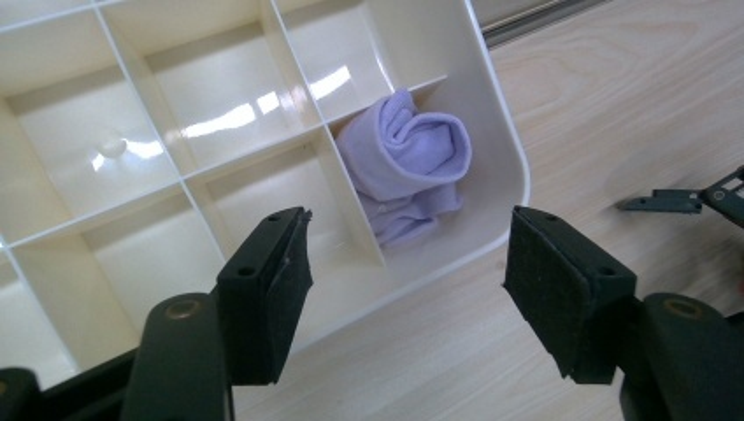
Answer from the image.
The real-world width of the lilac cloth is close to 0.052 meters.
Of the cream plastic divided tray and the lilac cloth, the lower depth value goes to the lilac cloth.
